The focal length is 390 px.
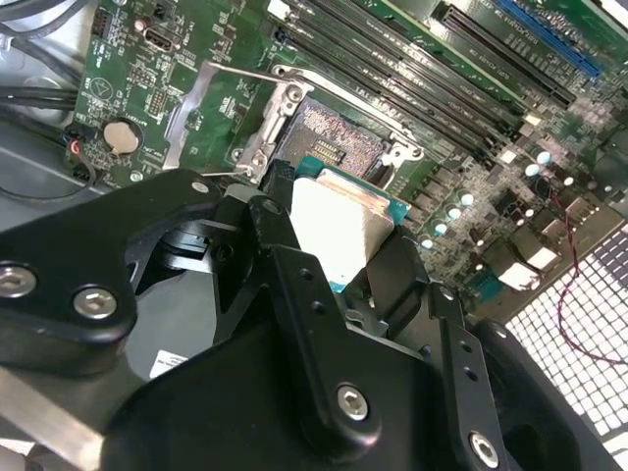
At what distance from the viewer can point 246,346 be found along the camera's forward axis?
71mm

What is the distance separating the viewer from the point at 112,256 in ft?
0.227

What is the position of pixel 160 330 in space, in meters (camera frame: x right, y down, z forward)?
(-0.078, 0.050, 0.199)

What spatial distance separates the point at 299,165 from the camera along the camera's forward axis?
13.5cm

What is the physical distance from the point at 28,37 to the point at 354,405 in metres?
0.266

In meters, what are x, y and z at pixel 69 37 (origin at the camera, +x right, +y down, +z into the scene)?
(-0.138, -0.111, 0.218)

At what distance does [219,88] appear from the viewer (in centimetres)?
21.9

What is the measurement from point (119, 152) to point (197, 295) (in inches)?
3.92

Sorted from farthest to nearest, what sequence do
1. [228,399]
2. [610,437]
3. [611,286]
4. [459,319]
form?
[611,286], [610,437], [459,319], [228,399]

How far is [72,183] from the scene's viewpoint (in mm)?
243

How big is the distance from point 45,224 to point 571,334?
0.853ft

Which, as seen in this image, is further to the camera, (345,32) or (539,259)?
(539,259)

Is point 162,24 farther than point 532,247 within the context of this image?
No

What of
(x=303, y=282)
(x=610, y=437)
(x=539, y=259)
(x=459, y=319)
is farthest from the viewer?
(x=539, y=259)

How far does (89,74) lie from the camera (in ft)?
0.708

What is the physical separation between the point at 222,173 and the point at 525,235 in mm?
205

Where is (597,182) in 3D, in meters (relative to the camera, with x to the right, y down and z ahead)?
(0.178, -0.032, 0.240)

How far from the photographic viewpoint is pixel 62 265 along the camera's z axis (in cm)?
6.2

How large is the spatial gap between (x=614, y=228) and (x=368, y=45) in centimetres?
17.8

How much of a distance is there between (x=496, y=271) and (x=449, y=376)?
0.205 m

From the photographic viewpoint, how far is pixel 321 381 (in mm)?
62

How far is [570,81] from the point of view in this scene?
0.705 feet

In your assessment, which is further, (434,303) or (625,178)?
(625,178)
